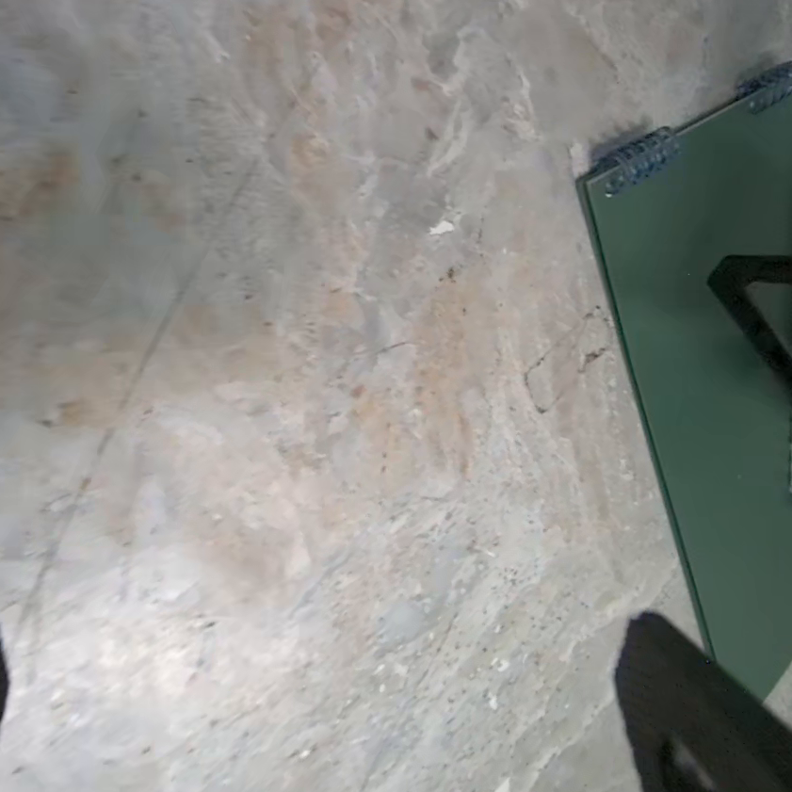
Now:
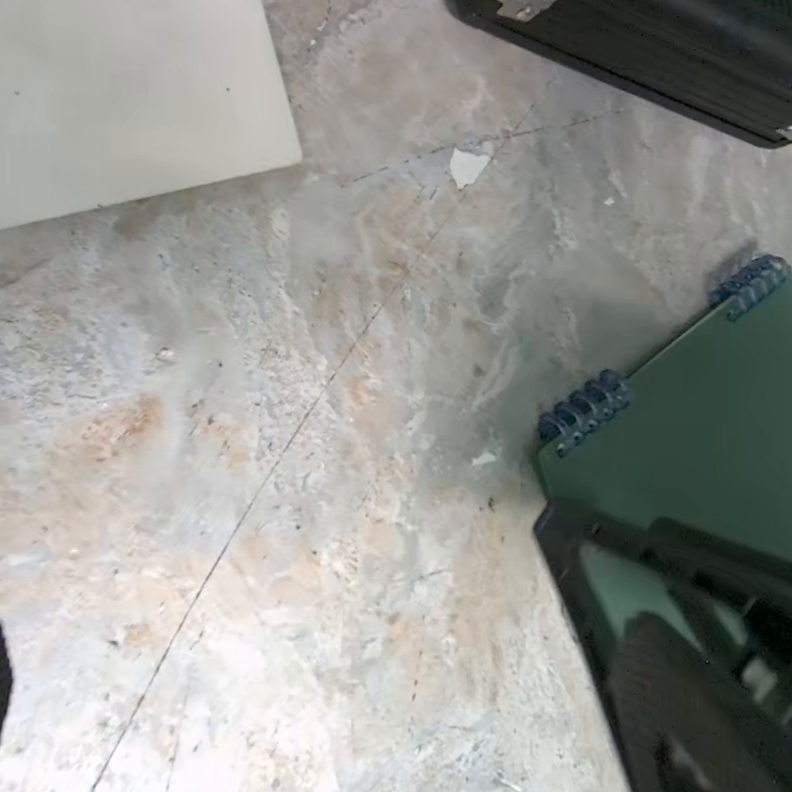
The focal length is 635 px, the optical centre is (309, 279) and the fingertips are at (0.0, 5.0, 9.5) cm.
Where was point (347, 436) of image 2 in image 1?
[295, 199]
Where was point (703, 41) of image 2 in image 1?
out of view
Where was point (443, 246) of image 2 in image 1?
out of view
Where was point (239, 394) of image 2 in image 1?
[168, 148]
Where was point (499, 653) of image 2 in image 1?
[467, 424]
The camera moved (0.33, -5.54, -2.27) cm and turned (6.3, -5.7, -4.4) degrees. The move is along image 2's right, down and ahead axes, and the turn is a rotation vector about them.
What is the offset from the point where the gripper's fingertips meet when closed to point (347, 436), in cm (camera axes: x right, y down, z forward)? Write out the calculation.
Match in image 1: (295, 199)
Lens distortion: small, but non-square pixels can throw off triangulation
Depth by eye ≈ 23.5 cm
Right of the camera ≈ 1.4 cm
Down from the camera ≈ 5.4 cm
From the fingertips = (right, down, depth) - fingertips = (1.4, 5.4, 23.5) - (0.0, 5.0, 9.5) = (1.4, 0.4, 14.0) cm
Between the fingers? no
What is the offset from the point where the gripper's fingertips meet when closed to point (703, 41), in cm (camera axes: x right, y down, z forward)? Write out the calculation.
Match in image 1: out of view, so can't triangulate
Depth by eye ≈ 25.0 cm
Right of the camera ≈ 15.5 cm
Down from the camera ≈ -8.8 cm
From the fingertips = (right, down, depth) - fingertips = (15.5, -8.8, 25.0) - (0.0, 5.0, 9.5) = (15.5, -13.8, 15.5) cm
Between the fingers? no
